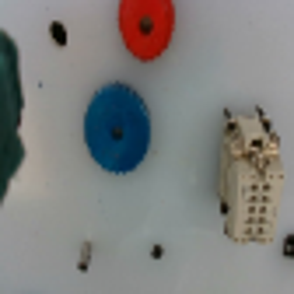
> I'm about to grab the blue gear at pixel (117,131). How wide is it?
8.0 cm
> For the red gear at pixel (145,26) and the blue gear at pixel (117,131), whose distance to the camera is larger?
the blue gear
